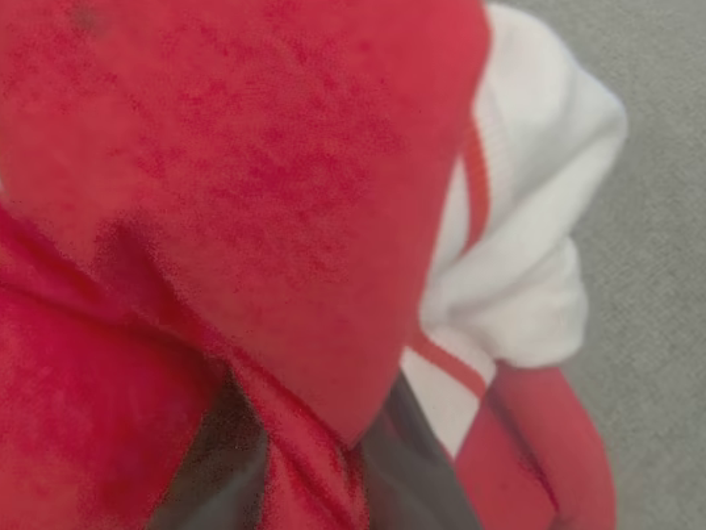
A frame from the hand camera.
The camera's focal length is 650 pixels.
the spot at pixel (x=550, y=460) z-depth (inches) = 4.9
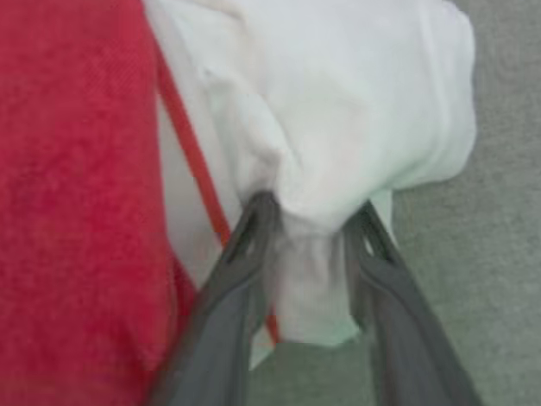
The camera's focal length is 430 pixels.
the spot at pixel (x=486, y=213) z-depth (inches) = 4.3
